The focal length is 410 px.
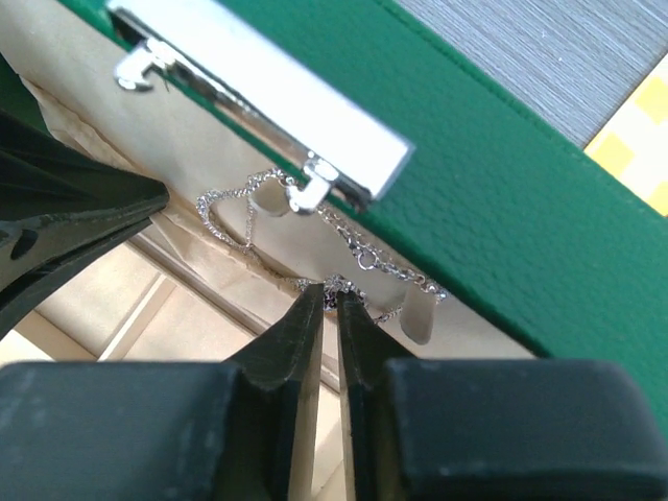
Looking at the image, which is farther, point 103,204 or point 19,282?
point 103,204

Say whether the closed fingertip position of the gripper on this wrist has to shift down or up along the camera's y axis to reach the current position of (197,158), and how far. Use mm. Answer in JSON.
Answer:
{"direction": "up", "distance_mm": 49}

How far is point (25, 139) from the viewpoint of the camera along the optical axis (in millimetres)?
136

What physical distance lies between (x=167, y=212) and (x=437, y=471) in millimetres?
166

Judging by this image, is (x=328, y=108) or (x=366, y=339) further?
(x=366, y=339)

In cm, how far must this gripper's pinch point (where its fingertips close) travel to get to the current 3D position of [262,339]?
5.7

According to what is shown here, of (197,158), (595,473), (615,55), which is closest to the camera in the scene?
(595,473)

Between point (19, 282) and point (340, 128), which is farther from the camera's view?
point (19, 282)

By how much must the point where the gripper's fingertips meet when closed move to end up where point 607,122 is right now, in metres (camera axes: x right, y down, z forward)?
(0.193, -0.107, 0.133)

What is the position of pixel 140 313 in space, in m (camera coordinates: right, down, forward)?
(-0.122, 0.040, 0.254)

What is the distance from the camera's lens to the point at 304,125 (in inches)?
2.92

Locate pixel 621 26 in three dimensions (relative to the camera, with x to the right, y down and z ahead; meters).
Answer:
(0.206, -0.161, 0.291)

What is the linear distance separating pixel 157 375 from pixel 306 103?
0.183 feet

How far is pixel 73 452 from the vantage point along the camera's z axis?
3.0cm

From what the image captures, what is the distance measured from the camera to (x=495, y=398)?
0.033 meters

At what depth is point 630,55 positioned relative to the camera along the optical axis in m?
0.290

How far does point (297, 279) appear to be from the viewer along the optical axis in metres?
0.171

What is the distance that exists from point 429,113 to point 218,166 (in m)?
0.077

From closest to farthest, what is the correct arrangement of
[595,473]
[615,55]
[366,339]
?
[595,473] → [366,339] → [615,55]

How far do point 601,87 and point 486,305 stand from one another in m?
0.291

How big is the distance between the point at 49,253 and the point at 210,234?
0.064m

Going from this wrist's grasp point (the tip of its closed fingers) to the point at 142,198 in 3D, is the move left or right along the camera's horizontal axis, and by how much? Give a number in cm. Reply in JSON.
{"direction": "left", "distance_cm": 7.1}

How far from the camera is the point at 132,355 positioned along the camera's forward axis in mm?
253

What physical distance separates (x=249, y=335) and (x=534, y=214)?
209 millimetres

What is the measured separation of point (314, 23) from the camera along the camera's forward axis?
0.077 m

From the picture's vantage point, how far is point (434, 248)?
0.079 metres

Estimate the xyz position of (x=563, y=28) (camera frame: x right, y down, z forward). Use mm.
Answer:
(162, -158, 289)
